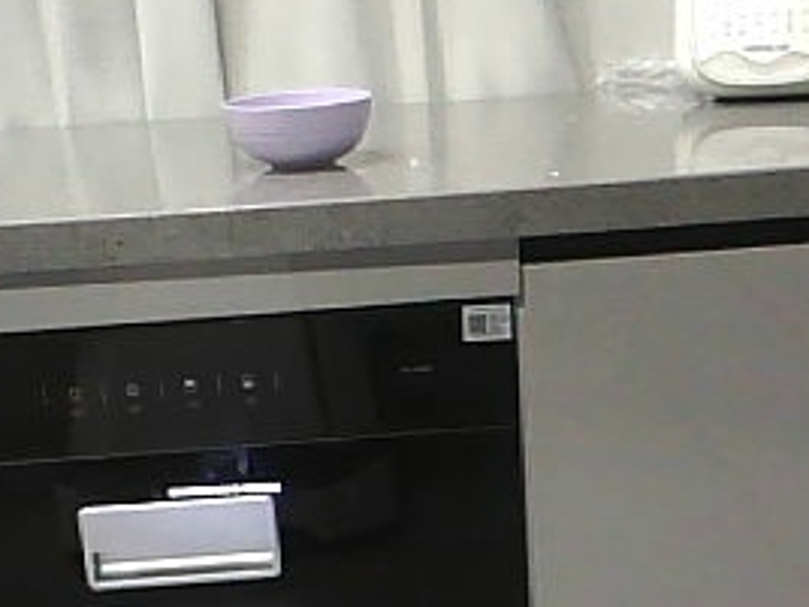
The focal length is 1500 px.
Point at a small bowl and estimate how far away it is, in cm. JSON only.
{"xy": [294, 125], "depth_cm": 126.3}
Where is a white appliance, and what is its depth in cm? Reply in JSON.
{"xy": [777, 4], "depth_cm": 146.6}
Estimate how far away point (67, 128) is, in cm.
169.1
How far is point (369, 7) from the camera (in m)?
1.722
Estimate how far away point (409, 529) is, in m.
1.271
